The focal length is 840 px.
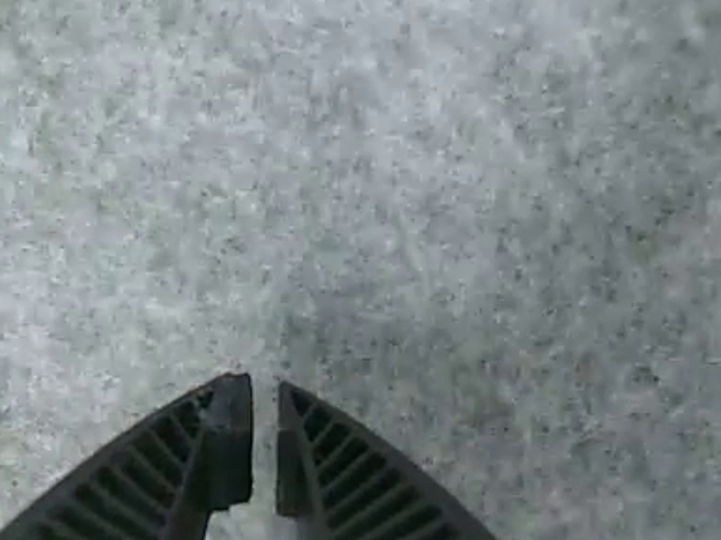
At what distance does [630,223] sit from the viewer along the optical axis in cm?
14.2

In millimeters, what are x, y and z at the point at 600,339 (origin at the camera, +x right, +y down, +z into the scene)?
(39, 11, 140)

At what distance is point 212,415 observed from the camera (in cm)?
11.7

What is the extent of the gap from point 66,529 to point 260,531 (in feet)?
0.162

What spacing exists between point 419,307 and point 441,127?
0.101 ft

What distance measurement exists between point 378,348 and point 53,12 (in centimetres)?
8.2

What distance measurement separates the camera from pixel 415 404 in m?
0.139

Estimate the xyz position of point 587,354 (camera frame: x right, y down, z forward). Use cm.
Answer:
(3.7, 1.4, 14.0)

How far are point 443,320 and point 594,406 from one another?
0.028m

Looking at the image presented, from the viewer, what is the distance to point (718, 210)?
0.468 feet

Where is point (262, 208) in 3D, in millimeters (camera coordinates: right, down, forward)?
(-17, -11, 143)

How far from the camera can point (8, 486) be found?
0.454 ft

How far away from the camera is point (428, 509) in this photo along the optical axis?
0.102m

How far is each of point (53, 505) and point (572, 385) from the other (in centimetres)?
8.3

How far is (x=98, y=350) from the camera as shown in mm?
141

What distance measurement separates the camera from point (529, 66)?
0.145 m

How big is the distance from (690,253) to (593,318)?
1.9 centimetres

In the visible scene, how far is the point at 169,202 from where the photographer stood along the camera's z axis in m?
0.143
